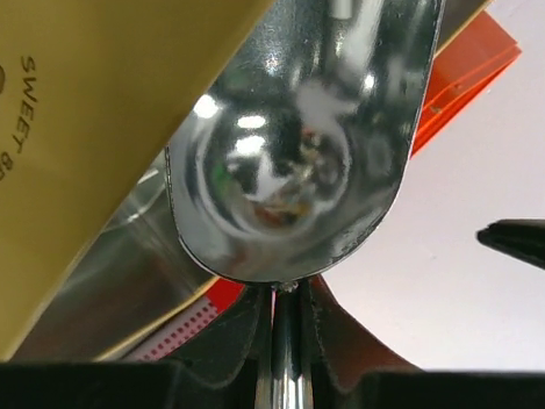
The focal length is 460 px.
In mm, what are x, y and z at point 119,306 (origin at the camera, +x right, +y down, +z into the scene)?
(-62, 41, 187)

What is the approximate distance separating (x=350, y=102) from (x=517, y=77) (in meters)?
0.409

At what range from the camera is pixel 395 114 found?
111 mm

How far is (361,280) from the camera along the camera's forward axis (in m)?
0.702

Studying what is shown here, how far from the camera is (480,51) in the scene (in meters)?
0.288

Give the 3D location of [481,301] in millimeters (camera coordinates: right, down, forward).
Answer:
(275, 127, 578)

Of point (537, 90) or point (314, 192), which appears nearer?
point (314, 192)

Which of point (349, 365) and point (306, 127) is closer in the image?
point (349, 365)

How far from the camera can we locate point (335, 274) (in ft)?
2.412

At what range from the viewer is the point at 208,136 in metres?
0.115

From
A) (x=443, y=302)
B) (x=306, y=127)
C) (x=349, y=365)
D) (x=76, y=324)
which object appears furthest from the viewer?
(x=443, y=302)

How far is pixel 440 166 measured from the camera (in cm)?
53.6

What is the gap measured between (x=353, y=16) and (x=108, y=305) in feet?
0.474

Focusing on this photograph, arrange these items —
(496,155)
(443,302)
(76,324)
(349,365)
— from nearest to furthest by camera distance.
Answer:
(349,365) < (76,324) < (496,155) < (443,302)

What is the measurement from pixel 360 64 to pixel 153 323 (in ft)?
0.434

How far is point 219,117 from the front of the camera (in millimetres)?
115

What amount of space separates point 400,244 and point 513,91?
0.255 meters

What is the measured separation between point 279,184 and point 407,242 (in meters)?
0.532

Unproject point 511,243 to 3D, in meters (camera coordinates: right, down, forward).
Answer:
(0.046, 0.008, 0.085)

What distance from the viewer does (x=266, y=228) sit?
0.118 meters

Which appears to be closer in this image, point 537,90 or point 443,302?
point 537,90

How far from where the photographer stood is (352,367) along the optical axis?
70 millimetres

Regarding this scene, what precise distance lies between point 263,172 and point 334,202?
20mm
